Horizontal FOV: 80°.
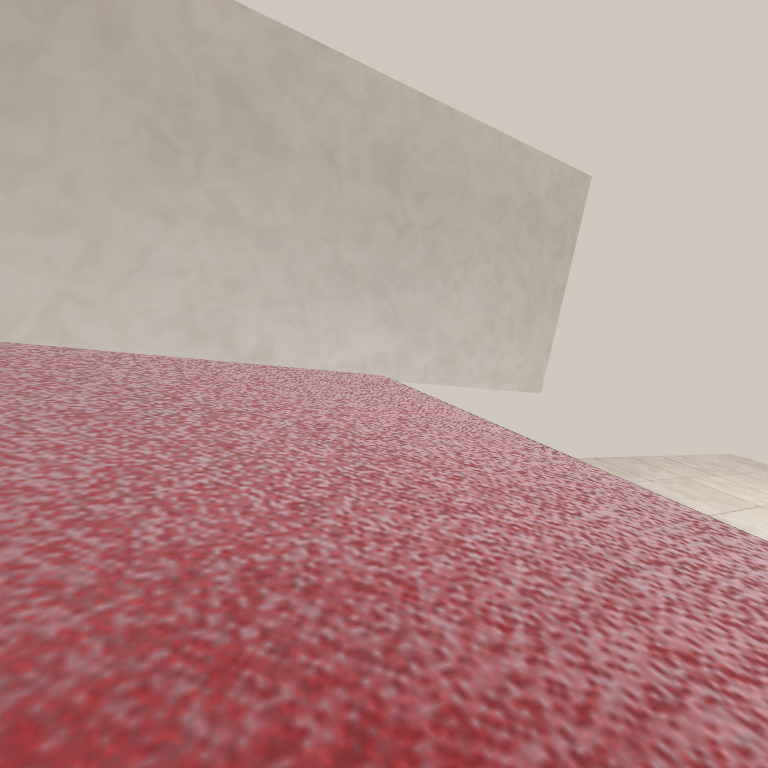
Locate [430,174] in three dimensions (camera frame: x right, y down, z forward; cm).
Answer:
(66.6, -300.1, 647.0)

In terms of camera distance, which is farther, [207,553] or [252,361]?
[252,361]

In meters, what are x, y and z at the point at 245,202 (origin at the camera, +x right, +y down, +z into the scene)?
(-1.641, -2.150, 5.352)

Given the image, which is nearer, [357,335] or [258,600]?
[258,600]

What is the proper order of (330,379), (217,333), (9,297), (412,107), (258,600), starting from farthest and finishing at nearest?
(412,107), (217,333), (9,297), (330,379), (258,600)

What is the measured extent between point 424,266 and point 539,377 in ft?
11.110

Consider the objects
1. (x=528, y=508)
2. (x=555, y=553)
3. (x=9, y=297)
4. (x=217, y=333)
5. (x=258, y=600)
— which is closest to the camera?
(x=258, y=600)

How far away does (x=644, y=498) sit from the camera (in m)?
0.568

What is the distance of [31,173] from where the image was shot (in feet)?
14.296

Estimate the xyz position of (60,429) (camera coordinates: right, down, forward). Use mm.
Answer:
(-328, 46, 458)

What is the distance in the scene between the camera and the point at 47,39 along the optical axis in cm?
420.0

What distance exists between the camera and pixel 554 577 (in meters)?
0.342

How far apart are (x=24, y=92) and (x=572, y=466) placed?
19.053ft

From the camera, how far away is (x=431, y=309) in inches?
275.92

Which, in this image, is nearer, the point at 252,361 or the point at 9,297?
the point at 9,297

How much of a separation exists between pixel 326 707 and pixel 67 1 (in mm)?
6193

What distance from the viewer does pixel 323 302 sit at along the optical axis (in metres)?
6.114

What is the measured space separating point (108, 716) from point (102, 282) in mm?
5624

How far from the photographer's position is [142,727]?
176 millimetres

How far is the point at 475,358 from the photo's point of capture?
7.681 metres

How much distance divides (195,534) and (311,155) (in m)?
6.097

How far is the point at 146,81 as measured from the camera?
4.632 metres

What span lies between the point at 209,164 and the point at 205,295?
1.454 metres
